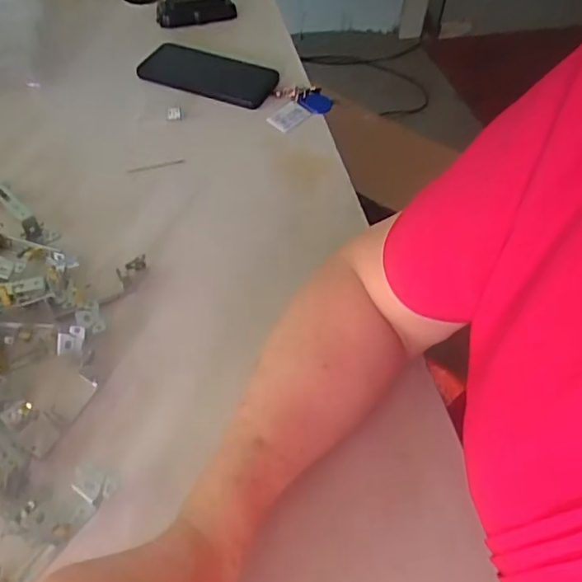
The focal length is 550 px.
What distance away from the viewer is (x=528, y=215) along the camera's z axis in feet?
0.90

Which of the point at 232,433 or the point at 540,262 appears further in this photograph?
the point at 232,433

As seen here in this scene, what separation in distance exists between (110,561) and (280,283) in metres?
0.29

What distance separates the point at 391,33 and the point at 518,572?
2.49 metres

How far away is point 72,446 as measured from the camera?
0.39 m

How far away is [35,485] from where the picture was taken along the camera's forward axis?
14.84 inches

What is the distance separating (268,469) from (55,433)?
17.2cm

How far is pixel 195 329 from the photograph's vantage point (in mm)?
467

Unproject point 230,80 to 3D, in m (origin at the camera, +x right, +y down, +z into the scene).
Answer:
(-0.081, -0.281, 0.739)

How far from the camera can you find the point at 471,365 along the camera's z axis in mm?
328

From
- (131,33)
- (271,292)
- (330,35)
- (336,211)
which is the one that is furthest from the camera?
(330,35)

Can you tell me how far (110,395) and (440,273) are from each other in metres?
0.26

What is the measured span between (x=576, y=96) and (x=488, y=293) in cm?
11.2

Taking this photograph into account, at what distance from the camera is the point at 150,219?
54.6 centimetres

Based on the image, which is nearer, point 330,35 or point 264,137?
point 264,137

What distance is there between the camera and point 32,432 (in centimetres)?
39.3

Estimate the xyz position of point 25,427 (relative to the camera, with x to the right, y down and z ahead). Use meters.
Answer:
(-0.189, 0.097, 0.393)

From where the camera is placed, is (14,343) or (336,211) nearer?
(14,343)

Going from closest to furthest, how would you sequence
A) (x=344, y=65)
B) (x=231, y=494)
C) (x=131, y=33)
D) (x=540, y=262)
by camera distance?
1. (x=540, y=262)
2. (x=231, y=494)
3. (x=131, y=33)
4. (x=344, y=65)

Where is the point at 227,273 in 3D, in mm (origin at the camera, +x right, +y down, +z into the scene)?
(-58, -16, 513)

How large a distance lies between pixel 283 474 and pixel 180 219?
0.985ft

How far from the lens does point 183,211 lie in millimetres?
556

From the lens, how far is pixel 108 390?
419 mm
